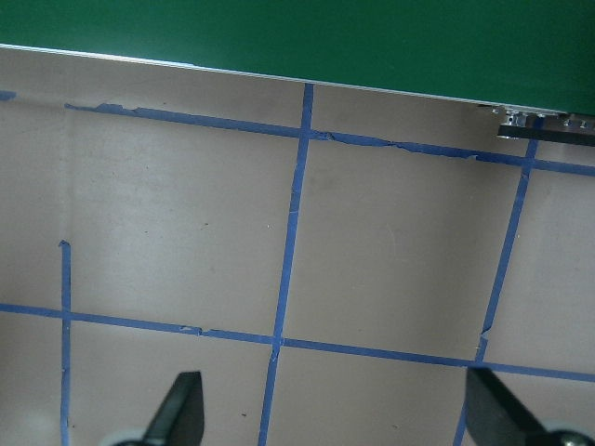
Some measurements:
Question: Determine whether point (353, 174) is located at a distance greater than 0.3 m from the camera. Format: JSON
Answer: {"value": true}

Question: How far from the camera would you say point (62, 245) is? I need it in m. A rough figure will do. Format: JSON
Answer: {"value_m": 0.47}

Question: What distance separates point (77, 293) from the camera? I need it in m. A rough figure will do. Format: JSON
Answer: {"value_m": 0.49}

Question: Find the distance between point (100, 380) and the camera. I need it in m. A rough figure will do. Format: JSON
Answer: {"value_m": 0.51}

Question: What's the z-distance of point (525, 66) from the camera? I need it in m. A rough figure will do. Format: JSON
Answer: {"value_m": 0.36}

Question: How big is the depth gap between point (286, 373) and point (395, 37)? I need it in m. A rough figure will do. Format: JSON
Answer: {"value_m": 0.15}

